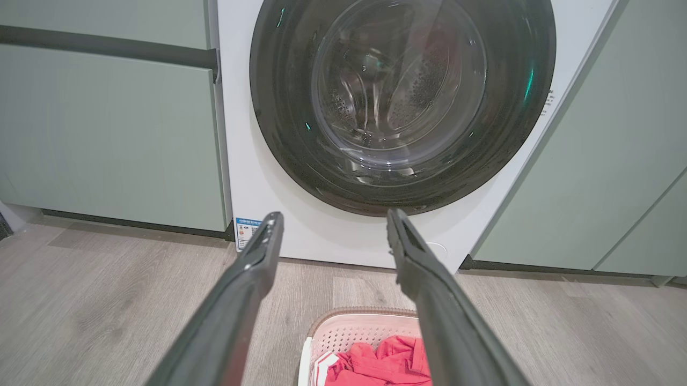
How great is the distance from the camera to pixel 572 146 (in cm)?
53.6

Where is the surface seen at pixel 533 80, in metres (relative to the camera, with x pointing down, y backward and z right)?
(-0.172, -0.421, 0.313)

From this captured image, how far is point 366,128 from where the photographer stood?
522 mm

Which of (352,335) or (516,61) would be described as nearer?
(516,61)

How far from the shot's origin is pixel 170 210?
0.61 meters

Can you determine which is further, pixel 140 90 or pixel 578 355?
pixel 578 355

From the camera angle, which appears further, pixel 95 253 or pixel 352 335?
pixel 95 253

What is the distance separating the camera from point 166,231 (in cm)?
73.5

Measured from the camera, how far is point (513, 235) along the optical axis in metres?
0.68

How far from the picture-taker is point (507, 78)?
0.43 meters

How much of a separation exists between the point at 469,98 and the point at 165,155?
1.978ft

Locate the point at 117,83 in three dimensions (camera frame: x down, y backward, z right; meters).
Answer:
(-0.181, -0.449, -0.398)

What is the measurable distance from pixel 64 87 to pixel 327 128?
1.596 feet

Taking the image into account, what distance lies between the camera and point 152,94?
18.13 inches

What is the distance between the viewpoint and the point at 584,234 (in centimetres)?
68.8

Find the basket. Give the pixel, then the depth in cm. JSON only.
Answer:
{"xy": [344, 332], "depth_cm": 48.0}

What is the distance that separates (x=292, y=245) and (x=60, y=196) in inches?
22.16

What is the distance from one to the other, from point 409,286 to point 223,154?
1.736ft
